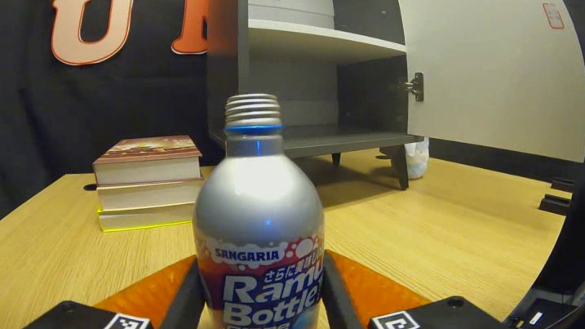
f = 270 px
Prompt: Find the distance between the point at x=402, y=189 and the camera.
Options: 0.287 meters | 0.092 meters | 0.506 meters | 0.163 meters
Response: 0.506 meters

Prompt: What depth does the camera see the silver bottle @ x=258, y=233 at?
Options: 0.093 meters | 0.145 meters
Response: 0.093 meters

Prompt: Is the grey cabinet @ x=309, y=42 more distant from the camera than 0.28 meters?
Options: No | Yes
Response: Yes

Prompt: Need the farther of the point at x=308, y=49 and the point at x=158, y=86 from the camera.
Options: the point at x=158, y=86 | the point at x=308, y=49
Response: the point at x=158, y=86

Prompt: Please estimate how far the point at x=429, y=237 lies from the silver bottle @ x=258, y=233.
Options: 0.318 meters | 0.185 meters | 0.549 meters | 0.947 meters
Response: 0.318 meters

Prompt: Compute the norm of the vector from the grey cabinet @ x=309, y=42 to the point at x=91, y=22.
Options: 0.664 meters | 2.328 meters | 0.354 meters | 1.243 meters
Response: 0.664 meters

